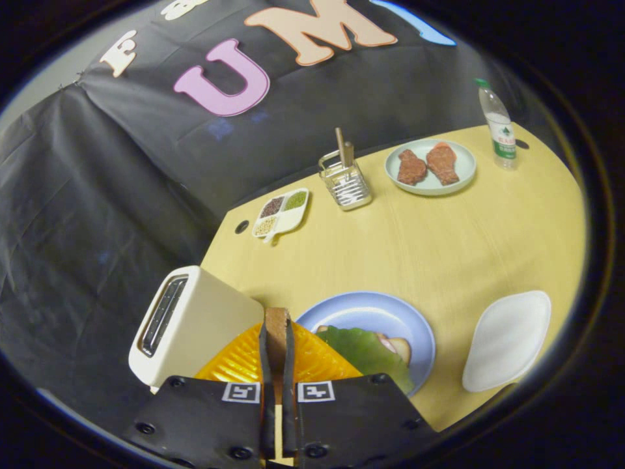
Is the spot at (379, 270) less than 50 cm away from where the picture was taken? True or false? True.
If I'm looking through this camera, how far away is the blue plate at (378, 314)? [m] 0.250 m.
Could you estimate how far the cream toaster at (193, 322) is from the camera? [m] 0.202 m.
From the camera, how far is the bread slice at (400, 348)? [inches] 7.5 in.
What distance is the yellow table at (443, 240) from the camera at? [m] 0.291 m.
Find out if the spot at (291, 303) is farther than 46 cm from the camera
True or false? False.
